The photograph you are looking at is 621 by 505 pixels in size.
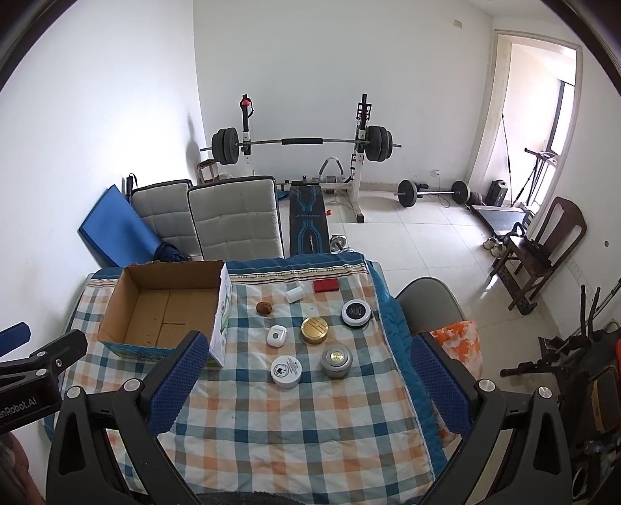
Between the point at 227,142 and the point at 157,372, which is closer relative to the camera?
the point at 157,372

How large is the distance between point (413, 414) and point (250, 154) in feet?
6.78

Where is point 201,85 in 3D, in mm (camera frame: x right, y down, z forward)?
(-996, -1553, 1687)

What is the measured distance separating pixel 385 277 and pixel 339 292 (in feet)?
3.75

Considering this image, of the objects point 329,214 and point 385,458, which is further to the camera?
point 329,214

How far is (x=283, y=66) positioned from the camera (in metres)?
1.66

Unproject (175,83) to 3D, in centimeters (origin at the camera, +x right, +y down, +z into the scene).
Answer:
(-100.9, -129.9, 129.2)

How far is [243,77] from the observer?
5.554ft

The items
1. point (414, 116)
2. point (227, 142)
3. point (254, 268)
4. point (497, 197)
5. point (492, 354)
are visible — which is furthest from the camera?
point (497, 197)

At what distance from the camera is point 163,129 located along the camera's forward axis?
1.29 metres

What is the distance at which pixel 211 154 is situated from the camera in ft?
7.21

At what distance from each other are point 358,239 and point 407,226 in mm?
563

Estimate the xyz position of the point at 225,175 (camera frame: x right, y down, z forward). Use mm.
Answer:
(-815, -749, 2177)

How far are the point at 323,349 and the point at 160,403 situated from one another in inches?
20.43

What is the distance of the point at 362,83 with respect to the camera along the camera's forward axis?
1.79 m

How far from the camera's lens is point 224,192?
3.161ft

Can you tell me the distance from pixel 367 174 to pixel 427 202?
763 millimetres

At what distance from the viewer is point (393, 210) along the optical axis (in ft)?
7.70

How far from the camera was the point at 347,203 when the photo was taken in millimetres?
2407

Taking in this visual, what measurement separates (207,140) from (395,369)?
7.997ft

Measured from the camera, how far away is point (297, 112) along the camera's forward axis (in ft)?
6.46

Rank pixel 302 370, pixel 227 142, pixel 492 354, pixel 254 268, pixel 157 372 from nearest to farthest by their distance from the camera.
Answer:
pixel 157 372
pixel 302 370
pixel 254 268
pixel 492 354
pixel 227 142

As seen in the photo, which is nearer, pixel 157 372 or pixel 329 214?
pixel 157 372
